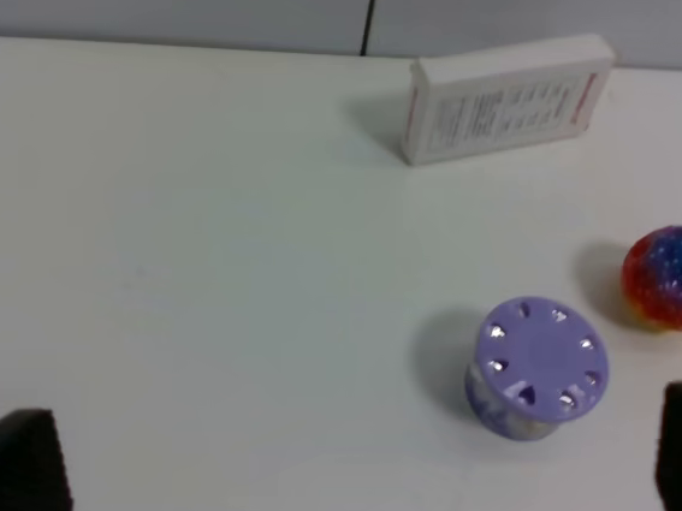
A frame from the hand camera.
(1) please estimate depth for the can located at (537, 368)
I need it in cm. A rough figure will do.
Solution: Somewhere near 40 centimetres.
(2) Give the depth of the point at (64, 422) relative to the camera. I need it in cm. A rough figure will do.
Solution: Around 40 centimetres.
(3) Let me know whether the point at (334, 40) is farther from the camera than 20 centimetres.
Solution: Yes
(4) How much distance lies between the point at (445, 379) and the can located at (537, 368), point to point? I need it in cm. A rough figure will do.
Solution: ~7 centimetres
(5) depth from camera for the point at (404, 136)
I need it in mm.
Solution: 536 millimetres.
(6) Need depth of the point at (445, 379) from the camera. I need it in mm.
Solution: Maybe 448 millimetres.
